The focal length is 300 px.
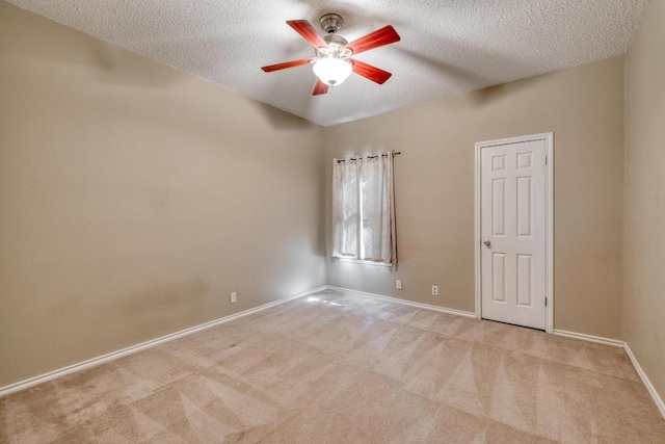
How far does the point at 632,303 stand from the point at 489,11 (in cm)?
263

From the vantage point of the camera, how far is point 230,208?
3516 millimetres

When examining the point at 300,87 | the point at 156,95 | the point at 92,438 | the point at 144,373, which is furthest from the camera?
the point at 300,87

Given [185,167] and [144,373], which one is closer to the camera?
[144,373]

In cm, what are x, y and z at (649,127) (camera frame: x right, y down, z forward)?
(226, -67, 210)

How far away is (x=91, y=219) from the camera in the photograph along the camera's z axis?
2467 mm

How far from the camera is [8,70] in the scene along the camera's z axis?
210 centimetres

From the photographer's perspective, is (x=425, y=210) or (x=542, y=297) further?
(x=425, y=210)

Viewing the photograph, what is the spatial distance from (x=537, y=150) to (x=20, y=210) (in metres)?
4.57

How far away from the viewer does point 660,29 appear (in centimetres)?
187

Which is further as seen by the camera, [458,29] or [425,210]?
[425,210]

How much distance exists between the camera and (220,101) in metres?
3.39

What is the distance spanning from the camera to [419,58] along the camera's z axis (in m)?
2.79

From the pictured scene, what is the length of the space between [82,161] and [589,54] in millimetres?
4515

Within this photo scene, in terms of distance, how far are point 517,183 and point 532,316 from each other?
1439 mm

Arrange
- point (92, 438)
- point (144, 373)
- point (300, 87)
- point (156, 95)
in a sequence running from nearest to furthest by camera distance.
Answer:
point (92, 438) < point (144, 373) < point (156, 95) < point (300, 87)

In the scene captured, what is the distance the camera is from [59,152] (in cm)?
231

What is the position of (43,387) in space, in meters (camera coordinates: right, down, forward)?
(-2.11, 1.20, 2.15)

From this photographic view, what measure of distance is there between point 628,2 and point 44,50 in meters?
4.22

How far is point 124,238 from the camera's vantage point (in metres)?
2.65

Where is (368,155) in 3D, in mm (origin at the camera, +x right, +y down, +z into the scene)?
(527, -978, 4344)

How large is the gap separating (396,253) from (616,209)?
2289mm

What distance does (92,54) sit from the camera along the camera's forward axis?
8.11 ft
